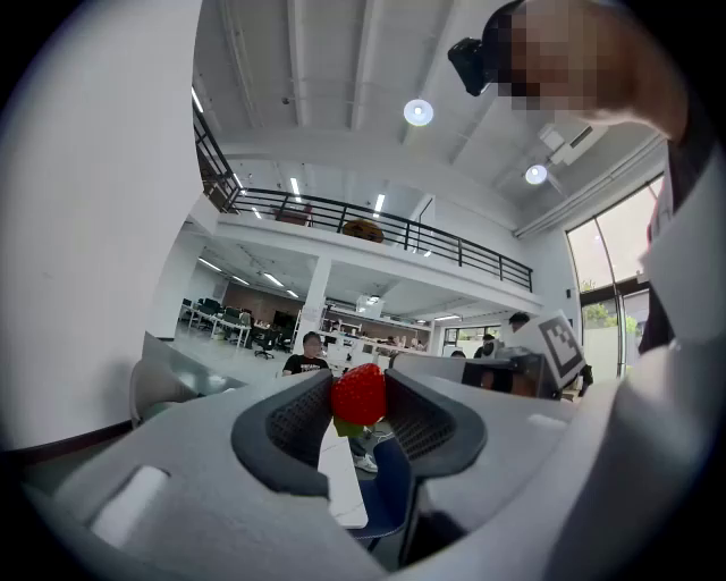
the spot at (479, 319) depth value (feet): 17
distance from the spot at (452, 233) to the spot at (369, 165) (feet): 9
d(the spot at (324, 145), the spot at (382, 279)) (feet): 12
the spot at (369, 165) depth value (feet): 12
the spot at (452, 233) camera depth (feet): 13
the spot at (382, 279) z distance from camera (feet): 13
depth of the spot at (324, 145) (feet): 12
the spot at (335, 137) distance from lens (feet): 12
